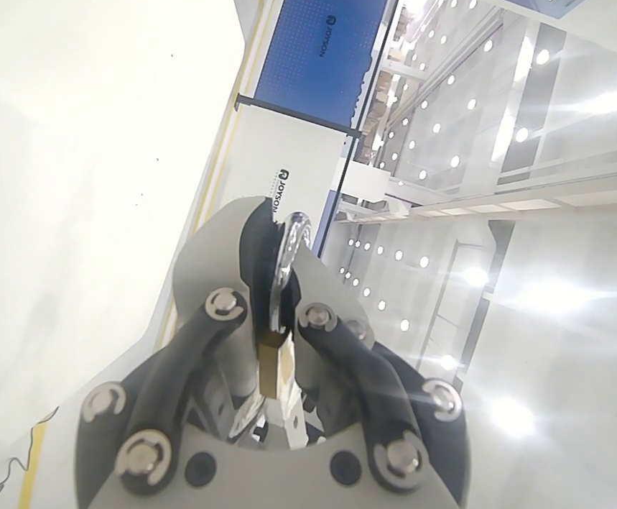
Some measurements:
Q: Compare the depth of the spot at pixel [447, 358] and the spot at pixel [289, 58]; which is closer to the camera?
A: spot at pixel [289, 58]
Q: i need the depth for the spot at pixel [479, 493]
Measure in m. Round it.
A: 3.8
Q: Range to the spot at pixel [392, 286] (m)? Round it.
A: 6.7
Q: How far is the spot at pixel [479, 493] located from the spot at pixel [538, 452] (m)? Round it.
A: 1.0
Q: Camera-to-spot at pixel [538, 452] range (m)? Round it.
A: 3.3
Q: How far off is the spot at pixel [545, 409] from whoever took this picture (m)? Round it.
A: 3.3
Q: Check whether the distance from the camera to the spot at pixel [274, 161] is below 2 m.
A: Nope
